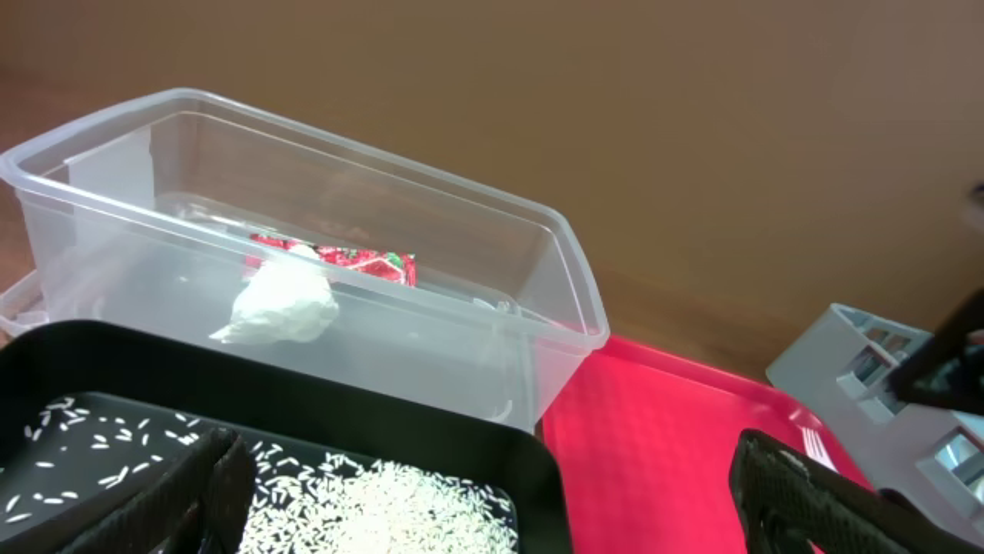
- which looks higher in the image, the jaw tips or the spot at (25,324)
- The spot at (25,324).
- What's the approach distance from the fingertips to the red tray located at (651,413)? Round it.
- 25 centimeters.
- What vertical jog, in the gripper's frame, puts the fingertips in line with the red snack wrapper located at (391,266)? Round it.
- Down 10 centimeters.
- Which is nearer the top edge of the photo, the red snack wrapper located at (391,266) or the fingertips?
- The red snack wrapper located at (391,266).
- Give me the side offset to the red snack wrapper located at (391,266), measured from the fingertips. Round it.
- Left 9 centimeters.
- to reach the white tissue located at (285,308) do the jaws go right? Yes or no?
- No.
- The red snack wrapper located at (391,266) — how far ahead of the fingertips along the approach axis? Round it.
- 31 centimeters.
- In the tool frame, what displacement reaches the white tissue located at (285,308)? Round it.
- Left 11 centimeters, down 5 centimeters, forward 15 centimeters.
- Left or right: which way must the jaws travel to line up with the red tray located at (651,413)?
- Right.
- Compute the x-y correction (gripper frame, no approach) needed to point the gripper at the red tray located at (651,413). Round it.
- Right 13 centimeters, down 21 centimeters.
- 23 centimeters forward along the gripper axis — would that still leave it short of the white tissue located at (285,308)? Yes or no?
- No.
